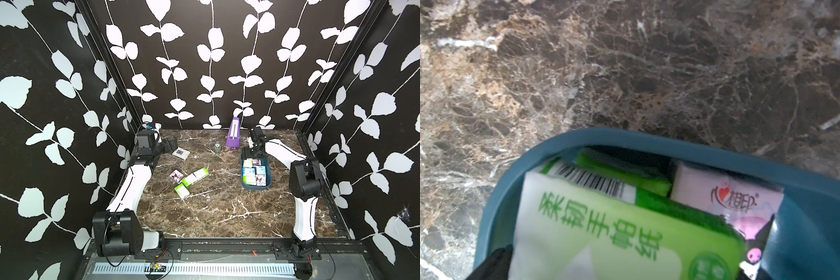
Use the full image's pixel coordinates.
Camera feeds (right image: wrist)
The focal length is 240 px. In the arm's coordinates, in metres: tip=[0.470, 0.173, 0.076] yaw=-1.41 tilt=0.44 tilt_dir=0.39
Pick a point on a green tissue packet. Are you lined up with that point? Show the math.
Green tissue packet: pixel (598, 235)
Going straight down, the gripper lands at: (605, 257)
Gap right in the image ≈ 0.002 m
Gap up in the image ≈ 0.022 m
Image right, in the arm's axes = (cos(yaw), sin(yaw)) = (cos(-1.41), sin(-1.41)) = (0.160, -0.987)
Image up, in the arm's axes = (-sin(yaw), cos(yaw)) = (0.987, 0.160)
Move = gap right * image right + gap up * image up = 0.002 * (0.160, -0.987) + 0.022 * (0.987, 0.160) = (0.022, 0.002) m
Goal = tip + move = (0.470, 0.173) + (0.022, 0.002) = (0.492, 0.175) m
Distance to move = sqrt(0.022^2 + 0.002^2) = 0.022 m
Lined up (within 0.02 m)? 0.022 >= 0.02, so no
